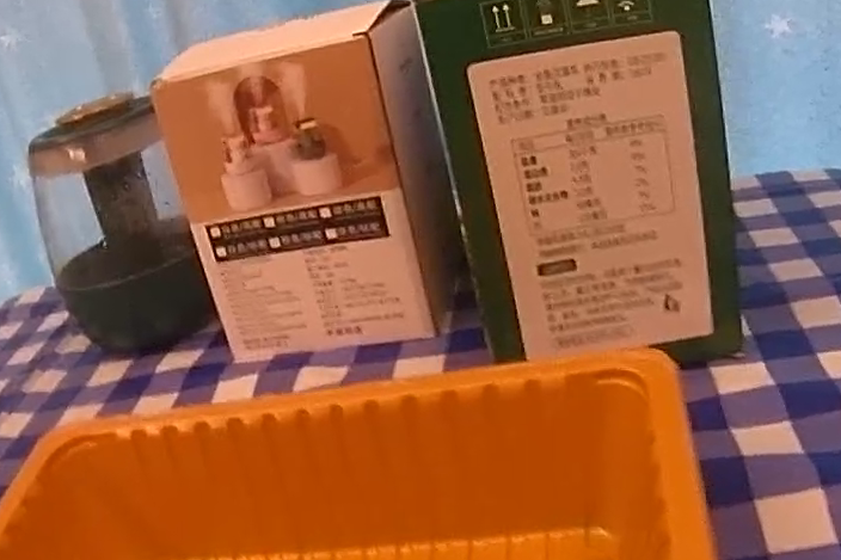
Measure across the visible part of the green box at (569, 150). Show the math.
True span: about 12.5 cm
Opposite edges: (450, 165), (723, 131)
Apparent span = sqrt((723 - 450)^2 + (165 - 131)^2) = 275 px
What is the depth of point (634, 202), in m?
0.399
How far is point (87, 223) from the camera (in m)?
0.557
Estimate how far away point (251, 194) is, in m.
0.492
